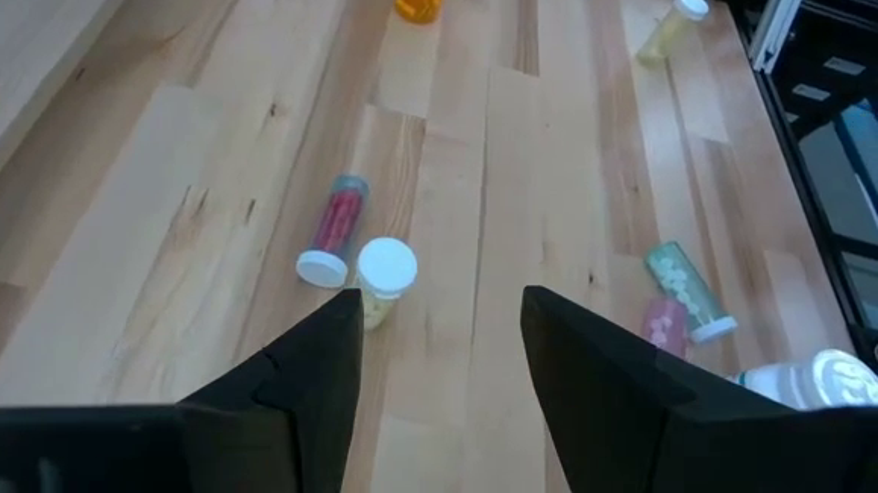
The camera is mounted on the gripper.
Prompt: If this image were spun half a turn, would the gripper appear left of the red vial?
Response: yes

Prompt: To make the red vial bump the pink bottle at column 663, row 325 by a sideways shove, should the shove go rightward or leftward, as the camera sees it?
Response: rightward

